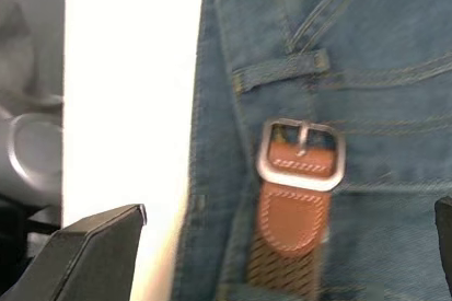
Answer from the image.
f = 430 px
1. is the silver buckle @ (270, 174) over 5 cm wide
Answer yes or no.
no
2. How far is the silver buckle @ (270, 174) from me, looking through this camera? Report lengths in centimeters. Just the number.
18.9
